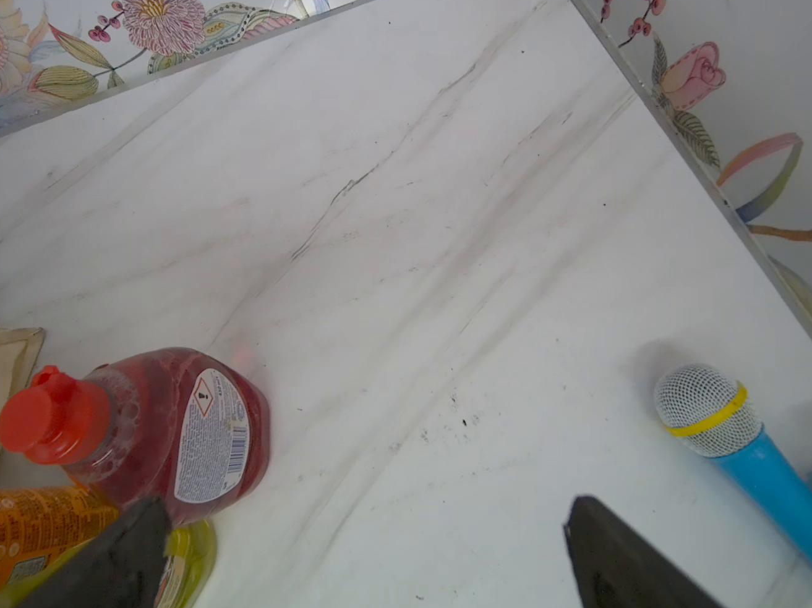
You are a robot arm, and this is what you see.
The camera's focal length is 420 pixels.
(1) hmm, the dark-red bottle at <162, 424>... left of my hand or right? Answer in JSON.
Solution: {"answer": "left"}
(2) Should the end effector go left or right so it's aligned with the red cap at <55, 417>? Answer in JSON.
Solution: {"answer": "left"}
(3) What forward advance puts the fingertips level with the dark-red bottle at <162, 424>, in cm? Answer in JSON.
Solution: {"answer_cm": 8.3}
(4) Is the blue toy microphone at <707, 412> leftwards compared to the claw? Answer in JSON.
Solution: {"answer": false}
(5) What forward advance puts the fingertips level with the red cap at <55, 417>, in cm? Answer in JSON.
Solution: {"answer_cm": 4.8}
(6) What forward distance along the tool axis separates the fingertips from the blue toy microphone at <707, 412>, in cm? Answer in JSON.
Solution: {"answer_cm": 14.1}
